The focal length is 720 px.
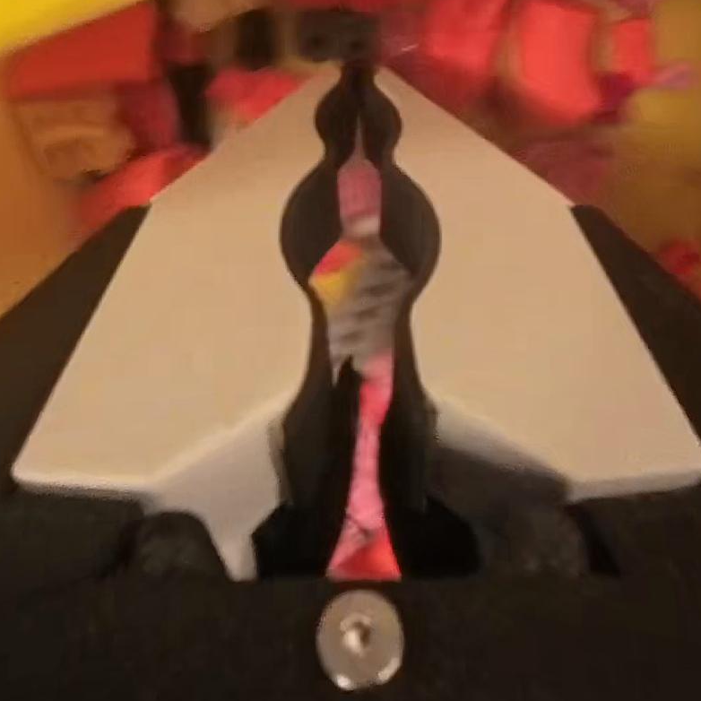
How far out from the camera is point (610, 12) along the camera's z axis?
0.458 feet

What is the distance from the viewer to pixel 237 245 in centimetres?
9.0

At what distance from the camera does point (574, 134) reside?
0.518ft

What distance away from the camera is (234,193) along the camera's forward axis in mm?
96

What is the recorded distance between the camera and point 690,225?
178mm

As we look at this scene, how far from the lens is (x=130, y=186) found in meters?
0.145

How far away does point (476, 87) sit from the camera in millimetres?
146

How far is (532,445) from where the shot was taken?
72mm
